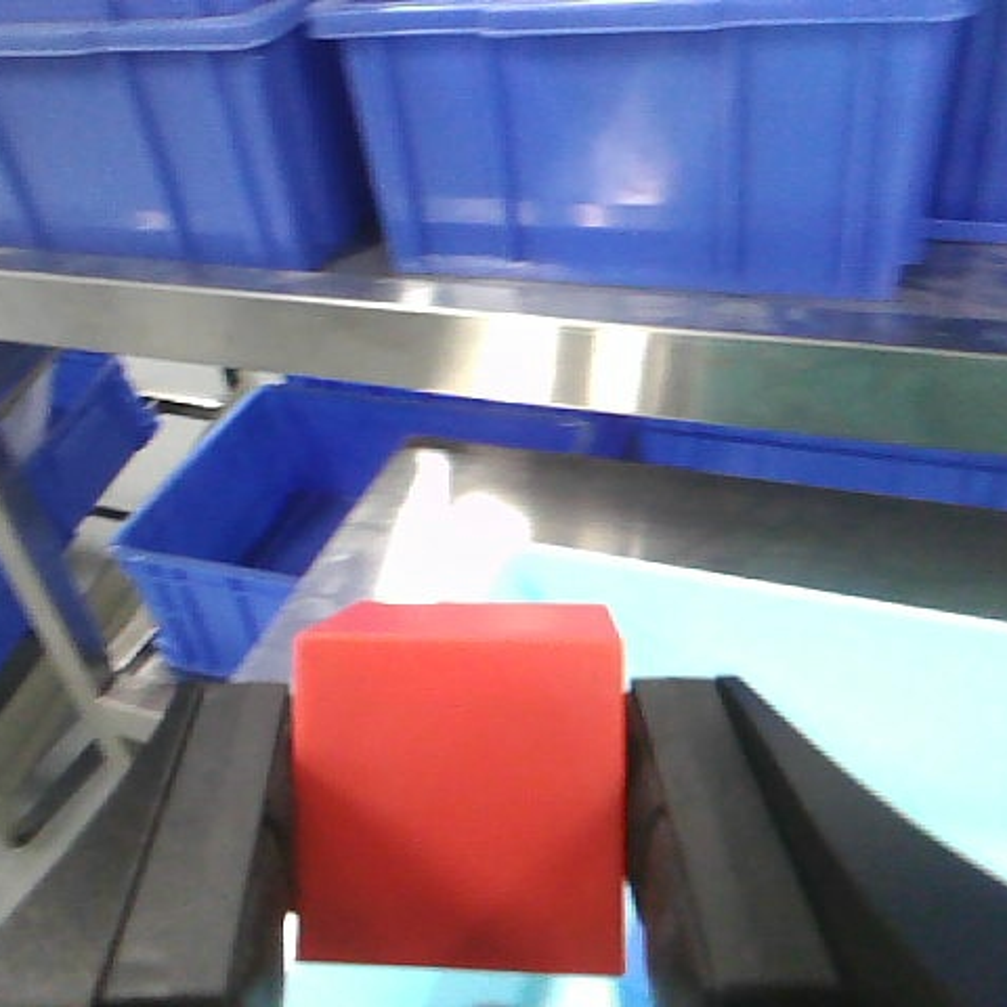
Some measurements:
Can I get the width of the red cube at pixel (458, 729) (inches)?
1.3 inches
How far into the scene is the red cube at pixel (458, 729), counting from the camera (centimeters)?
10.6 centimeters
